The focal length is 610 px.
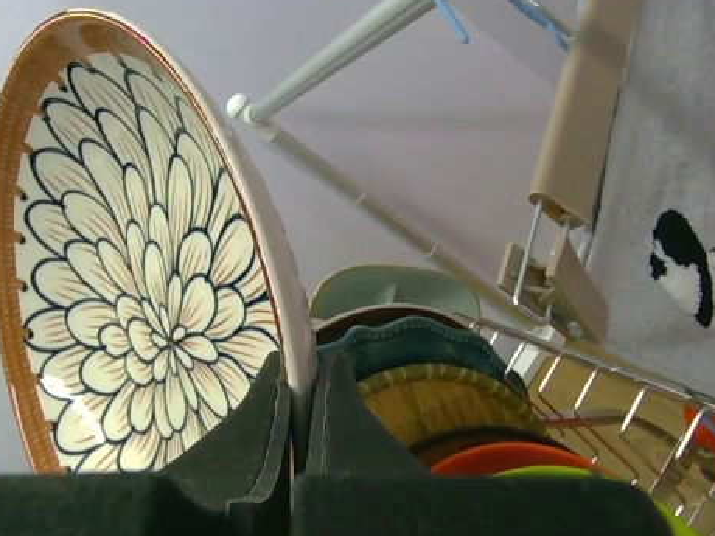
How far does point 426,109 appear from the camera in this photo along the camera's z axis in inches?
33.19

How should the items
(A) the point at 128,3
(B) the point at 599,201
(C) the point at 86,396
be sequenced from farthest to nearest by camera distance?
(A) the point at 128,3
(B) the point at 599,201
(C) the point at 86,396

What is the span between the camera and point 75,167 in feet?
0.704

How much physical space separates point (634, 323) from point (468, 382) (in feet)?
0.329

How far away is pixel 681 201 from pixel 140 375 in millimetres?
269

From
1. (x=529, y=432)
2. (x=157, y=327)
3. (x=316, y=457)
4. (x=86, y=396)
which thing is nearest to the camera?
(x=316, y=457)

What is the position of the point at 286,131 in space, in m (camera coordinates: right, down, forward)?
(-0.092, -0.177, 0.794)

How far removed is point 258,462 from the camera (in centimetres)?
8.0

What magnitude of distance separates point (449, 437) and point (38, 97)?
251 millimetres

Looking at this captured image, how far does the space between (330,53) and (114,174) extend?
10.16 inches

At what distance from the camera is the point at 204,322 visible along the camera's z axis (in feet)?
0.618

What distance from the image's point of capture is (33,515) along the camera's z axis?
0.031 m

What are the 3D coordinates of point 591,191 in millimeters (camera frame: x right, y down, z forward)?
(101, -33, 267)

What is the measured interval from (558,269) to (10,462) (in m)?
0.806

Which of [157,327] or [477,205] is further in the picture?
[477,205]

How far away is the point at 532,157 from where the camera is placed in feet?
2.970

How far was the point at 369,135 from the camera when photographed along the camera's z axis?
2.712 feet

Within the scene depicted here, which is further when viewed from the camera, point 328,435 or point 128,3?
point 128,3

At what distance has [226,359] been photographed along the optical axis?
7.19 inches

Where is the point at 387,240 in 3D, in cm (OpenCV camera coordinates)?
(4.2, -3.9, 87.1)

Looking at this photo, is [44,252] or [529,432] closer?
[44,252]

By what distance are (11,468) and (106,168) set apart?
74.7cm

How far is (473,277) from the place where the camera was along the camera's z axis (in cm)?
84.8
